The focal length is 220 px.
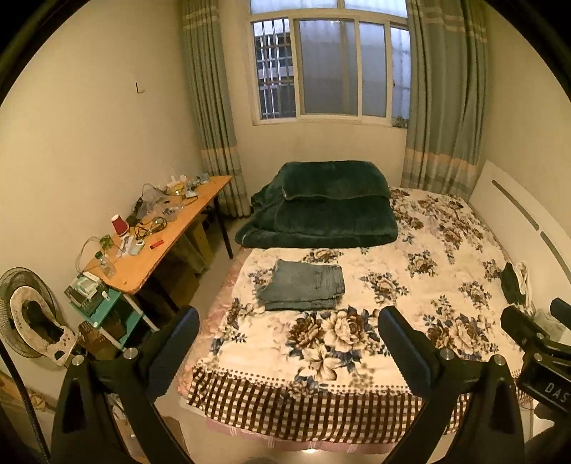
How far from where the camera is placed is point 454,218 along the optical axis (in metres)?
1.349

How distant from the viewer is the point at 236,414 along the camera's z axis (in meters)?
0.574

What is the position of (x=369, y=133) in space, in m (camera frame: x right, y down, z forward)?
(0.756, -0.982, 1.727)

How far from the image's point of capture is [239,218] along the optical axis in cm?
240.9

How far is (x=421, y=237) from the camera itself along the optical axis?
1218 mm

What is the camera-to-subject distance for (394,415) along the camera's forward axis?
1.654ft

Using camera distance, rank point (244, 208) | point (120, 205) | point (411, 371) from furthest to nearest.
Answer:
point (244, 208), point (120, 205), point (411, 371)

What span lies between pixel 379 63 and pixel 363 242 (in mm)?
1681

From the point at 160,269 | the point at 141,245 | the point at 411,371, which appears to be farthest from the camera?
the point at 160,269

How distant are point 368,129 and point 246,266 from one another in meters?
1.580

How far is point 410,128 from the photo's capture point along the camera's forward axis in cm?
153.1

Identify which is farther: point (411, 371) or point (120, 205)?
point (120, 205)

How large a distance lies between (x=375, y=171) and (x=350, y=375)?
1.262 metres

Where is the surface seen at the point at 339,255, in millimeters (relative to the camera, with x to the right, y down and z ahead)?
(280, 74, 1154)

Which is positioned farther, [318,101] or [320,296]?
[318,101]

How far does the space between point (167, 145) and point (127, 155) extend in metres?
0.464

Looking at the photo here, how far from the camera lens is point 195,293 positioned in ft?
5.356

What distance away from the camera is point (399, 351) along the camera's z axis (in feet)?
0.281

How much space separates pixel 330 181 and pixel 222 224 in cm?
95.9

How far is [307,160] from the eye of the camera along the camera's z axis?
79.42 inches

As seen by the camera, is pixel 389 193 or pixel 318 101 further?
pixel 318 101

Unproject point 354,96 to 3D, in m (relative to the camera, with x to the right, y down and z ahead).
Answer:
(0.626, -1.339, 1.639)

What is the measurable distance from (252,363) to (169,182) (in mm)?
1609
